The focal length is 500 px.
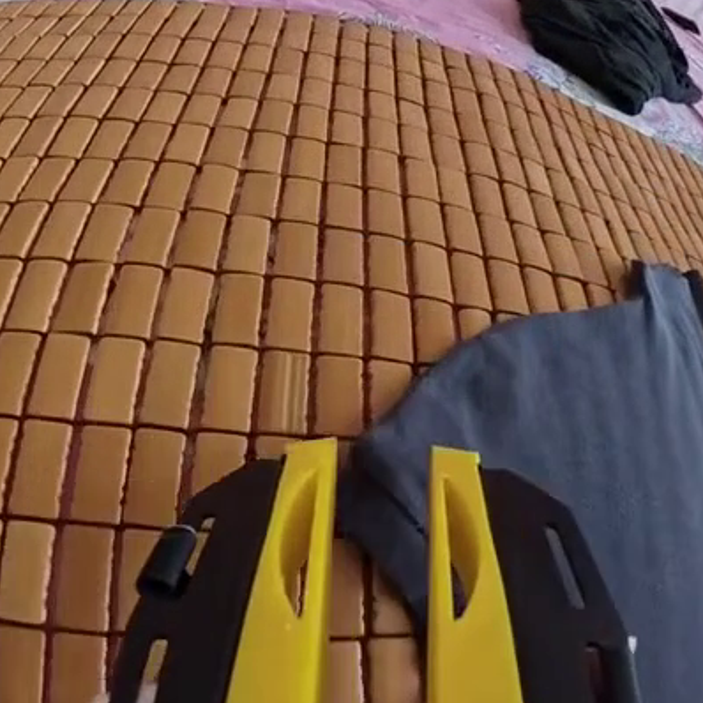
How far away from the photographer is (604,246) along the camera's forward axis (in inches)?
11.79

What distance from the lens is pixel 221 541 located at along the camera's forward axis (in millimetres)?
85

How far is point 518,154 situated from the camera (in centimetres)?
32.9

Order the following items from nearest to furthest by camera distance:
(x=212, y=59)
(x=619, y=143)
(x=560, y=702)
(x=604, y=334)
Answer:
(x=560, y=702), (x=604, y=334), (x=212, y=59), (x=619, y=143)

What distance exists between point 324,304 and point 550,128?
0.932 ft

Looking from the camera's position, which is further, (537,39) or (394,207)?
(537,39)

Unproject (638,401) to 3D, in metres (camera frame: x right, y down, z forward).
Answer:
(0.148, 0.022, 0.230)

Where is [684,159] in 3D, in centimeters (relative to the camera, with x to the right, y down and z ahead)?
(34.9, -22.2, 44.8)

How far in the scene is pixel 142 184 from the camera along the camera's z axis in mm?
230

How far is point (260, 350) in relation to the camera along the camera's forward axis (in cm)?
19.8

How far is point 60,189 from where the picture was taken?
0.721ft

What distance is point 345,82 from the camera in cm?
32.0

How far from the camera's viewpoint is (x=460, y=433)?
19.3 centimetres

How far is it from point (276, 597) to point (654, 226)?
390 mm

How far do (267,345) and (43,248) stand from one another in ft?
0.371

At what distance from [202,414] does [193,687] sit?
127 mm

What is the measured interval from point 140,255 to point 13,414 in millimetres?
85

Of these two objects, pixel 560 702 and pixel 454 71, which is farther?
pixel 454 71

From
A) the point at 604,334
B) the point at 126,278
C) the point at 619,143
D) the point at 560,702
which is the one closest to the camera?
the point at 560,702

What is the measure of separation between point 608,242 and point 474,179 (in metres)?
0.100

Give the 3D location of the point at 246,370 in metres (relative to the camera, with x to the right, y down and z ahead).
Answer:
(-0.041, 0.006, 0.190)

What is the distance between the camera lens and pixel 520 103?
369 millimetres

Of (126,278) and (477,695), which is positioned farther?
(126,278)
